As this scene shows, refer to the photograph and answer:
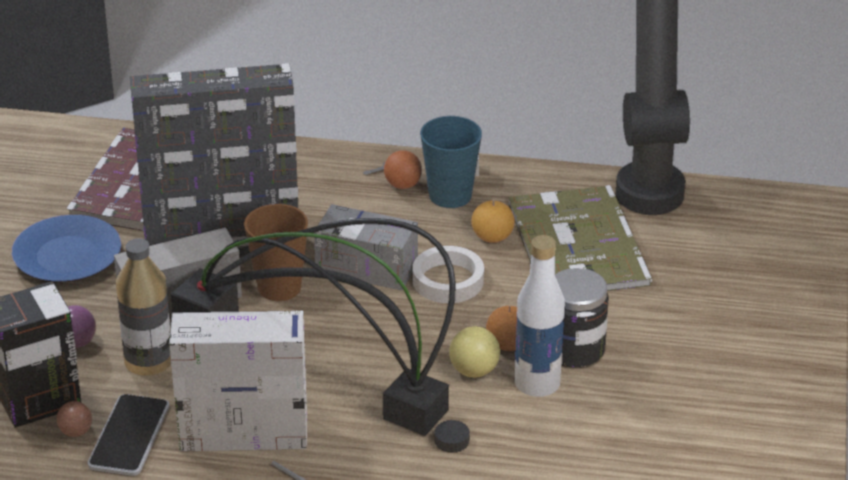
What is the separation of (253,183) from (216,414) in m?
0.411

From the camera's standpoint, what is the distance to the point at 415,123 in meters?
4.903

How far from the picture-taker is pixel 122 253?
298.3 centimetres

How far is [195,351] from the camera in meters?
2.688

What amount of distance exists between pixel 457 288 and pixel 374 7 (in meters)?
2.374

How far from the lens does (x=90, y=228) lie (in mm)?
3144

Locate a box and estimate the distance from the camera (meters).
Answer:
[239, 380], 2.718 meters

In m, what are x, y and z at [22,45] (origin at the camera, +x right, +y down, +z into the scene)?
(-0.874, -0.423, 4.774)

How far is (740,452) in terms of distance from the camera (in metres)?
2.788

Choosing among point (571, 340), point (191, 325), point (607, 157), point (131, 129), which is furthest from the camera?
point (607, 157)

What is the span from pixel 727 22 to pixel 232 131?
8.210 feet

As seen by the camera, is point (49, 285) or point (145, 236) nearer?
point (49, 285)

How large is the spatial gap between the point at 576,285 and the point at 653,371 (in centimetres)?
15.9

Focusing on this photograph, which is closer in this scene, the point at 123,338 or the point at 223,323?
the point at 223,323

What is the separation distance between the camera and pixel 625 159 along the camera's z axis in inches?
188.70

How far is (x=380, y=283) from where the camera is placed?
305.4cm

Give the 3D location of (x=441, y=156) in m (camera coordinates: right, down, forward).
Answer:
(0.025, -0.119, 3.135)

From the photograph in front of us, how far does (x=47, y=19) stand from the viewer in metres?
4.770
